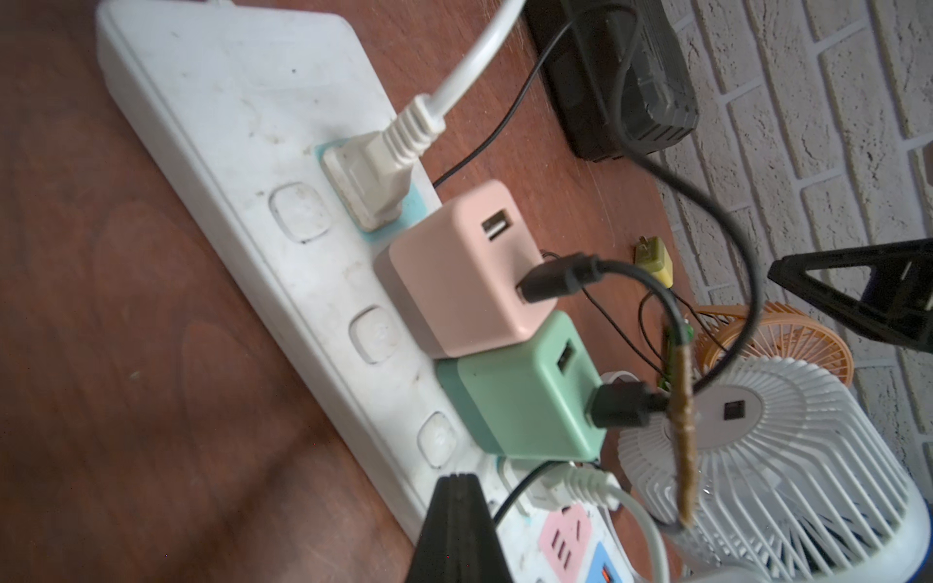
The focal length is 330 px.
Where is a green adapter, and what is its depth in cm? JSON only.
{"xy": [520, 389], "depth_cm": 9.2}
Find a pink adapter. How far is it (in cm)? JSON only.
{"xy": [452, 268], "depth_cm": 9.3}
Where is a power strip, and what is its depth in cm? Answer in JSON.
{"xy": [237, 88], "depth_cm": 9.6}
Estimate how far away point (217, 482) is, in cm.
9.2
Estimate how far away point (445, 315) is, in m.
0.10
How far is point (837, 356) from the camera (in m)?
0.37
